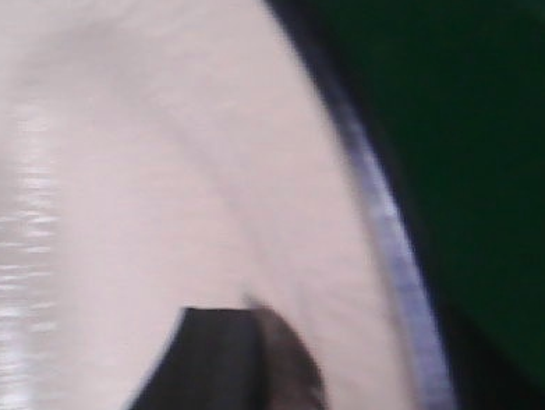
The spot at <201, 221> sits 13.8 cm from the camera.
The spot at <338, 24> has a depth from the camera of 16.5 cm.
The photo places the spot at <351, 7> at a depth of 16.2 cm.
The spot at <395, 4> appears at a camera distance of 15.4 cm.
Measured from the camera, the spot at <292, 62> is 9.1 cm away.
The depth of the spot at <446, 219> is 14.8 cm.
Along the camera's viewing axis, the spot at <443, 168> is 14.8 cm out.
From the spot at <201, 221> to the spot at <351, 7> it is 6.4 cm.
